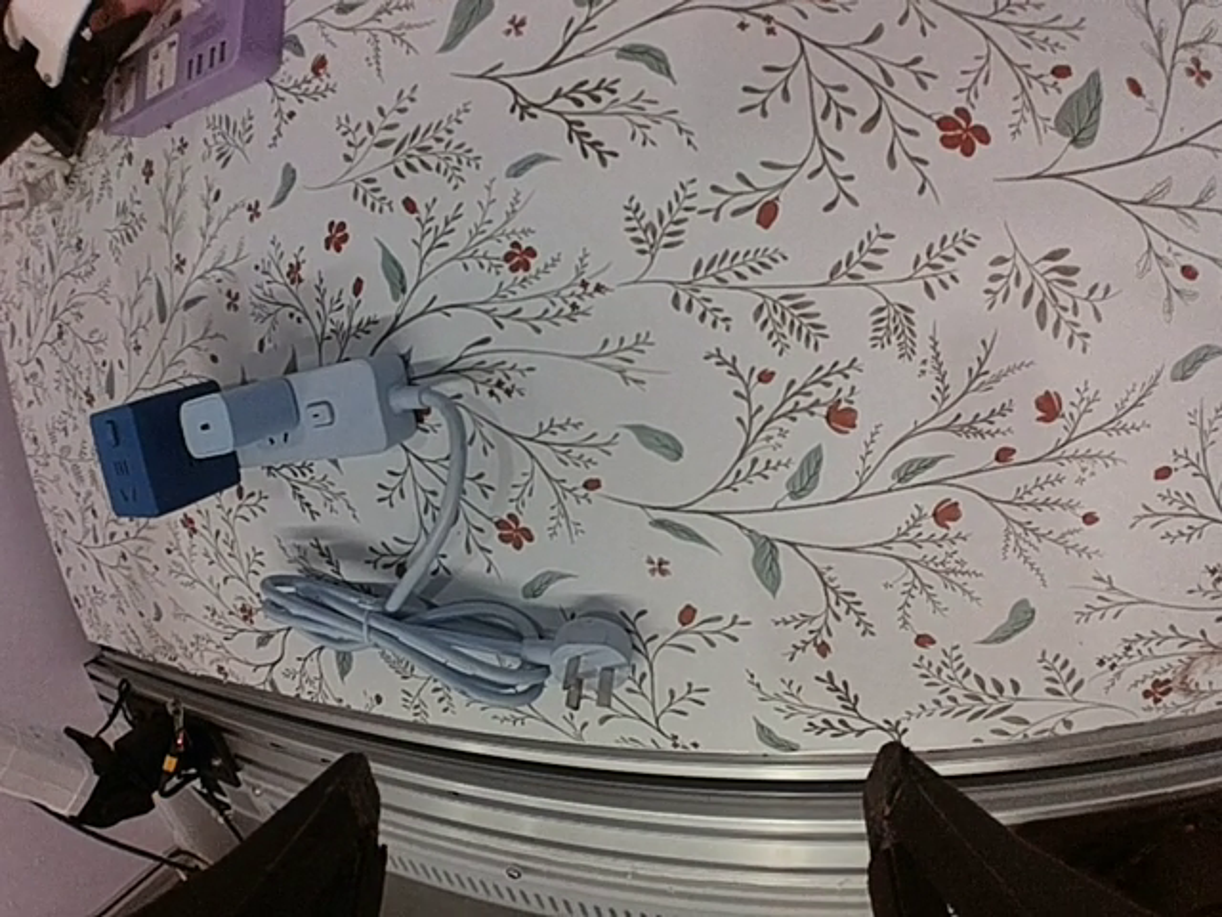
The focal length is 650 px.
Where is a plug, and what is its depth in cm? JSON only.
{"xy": [592, 648], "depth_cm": 27.2}
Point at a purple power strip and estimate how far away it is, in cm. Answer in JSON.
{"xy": [222, 48], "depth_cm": 25.5}
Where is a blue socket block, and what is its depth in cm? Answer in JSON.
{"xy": [149, 472], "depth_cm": 26.3}
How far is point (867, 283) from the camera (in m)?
0.22
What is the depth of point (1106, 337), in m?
0.19
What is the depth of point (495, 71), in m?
0.24
